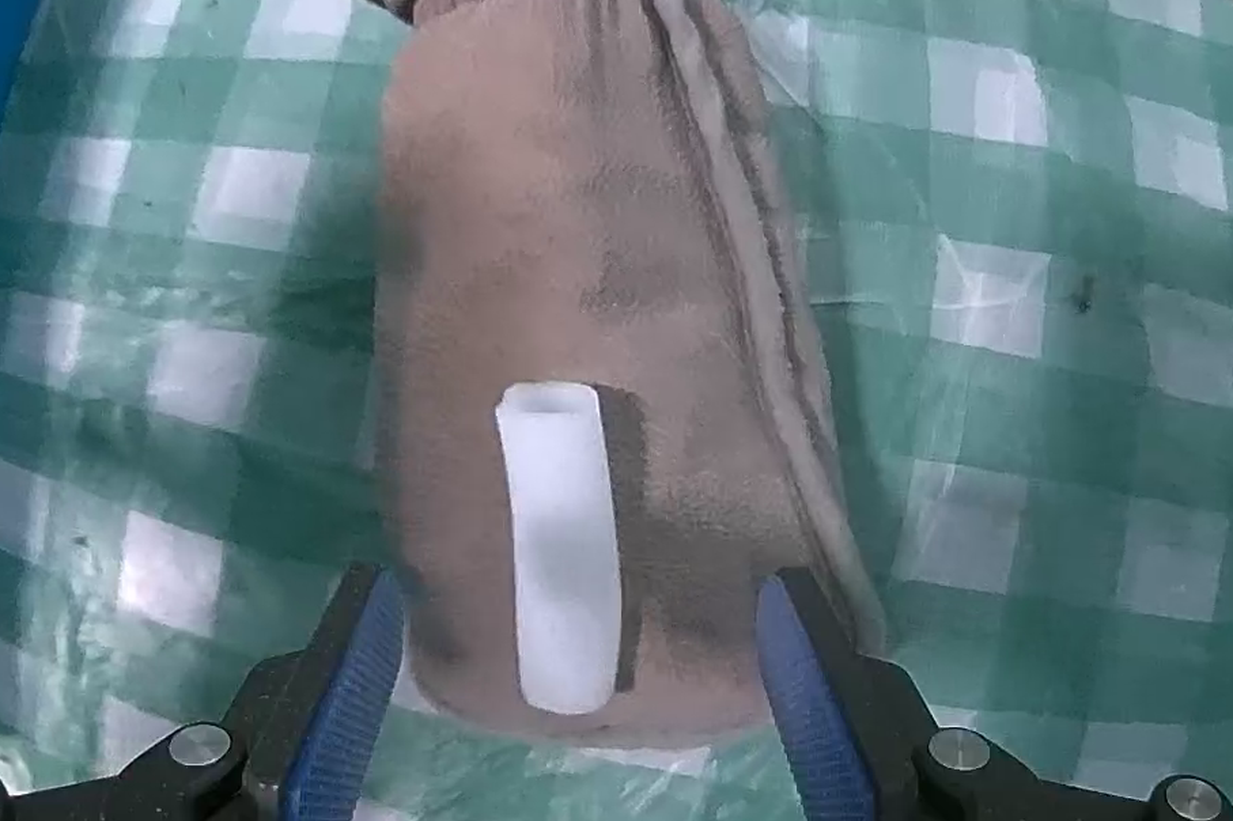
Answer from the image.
### how wide the white tube-shaped tag at (560, 541) is?
It measures about 2.1 cm.

### How far is the white tube-shaped tag at (560, 541) from the green-and-white checked tablecloth at (1129, 339)?
About 15.9 cm, straight-line.

### Which is closer to where the photo was taken from, the white tube-shaped tag at (560, 541) or the green-and-white checked tablecloth at (1129, 339)?
The white tube-shaped tag.

